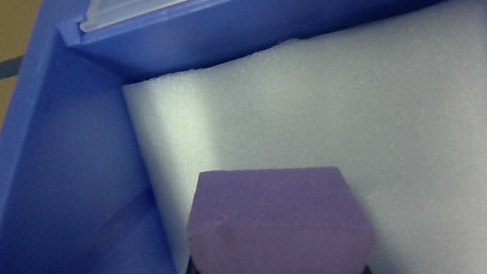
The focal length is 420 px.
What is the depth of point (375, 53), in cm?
19.0
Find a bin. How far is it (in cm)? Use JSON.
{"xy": [58, 201], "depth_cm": 14.8}
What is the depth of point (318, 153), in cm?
20.0
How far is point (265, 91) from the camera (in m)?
0.20
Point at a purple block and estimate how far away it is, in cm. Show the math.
Location: (277, 240)
Endpoints: (191, 252), (369, 252)
Size in the image = 369 - 191 = 178 px
True size ~ 5.4 cm
Distance from the camera = focal length * true size / size in the image = 420 * 5.4 / 178 = 12.7 cm
